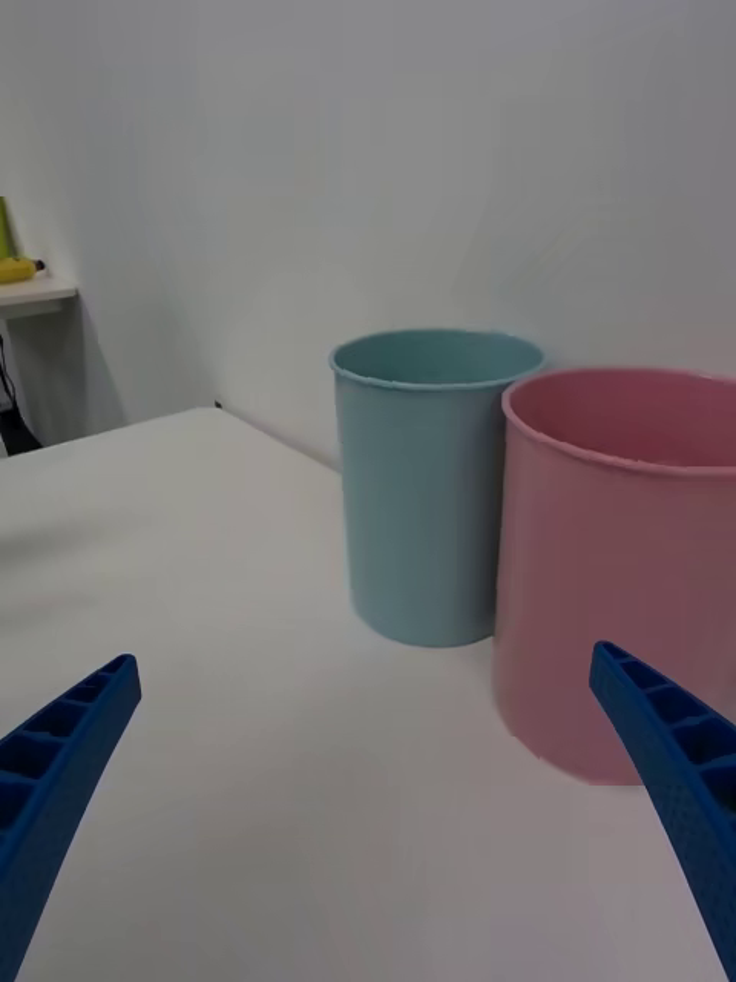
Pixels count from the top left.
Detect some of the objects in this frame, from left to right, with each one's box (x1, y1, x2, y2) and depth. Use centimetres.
light blue plastic bin: [330, 328, 543, 646], 39.5 cm
pink plastic bin: [494, 368, 736, 783], 29.2 cm

